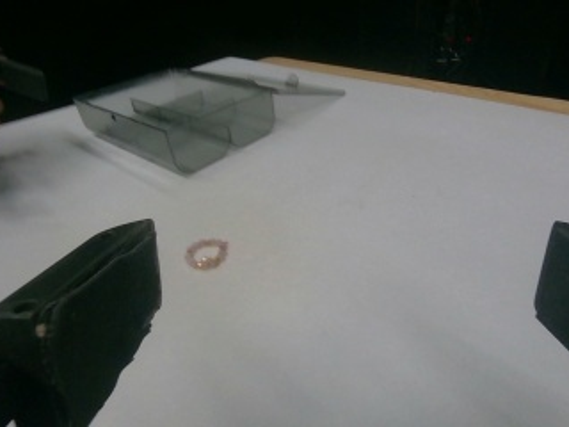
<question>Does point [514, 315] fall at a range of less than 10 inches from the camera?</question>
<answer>Yep</answer>
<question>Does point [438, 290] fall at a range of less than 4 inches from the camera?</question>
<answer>Nope</answer>
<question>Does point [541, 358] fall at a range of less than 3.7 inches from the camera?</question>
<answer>Nope</answer>
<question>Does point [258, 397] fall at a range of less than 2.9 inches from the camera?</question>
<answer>Nope</answer>
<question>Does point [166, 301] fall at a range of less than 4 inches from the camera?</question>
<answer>Nope</answer>
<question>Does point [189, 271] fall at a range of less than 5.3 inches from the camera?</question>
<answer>Nope</answer>
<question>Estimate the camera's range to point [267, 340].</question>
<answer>7.6 inches</answer>
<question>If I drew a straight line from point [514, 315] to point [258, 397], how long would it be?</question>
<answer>5.1 inches</answer>
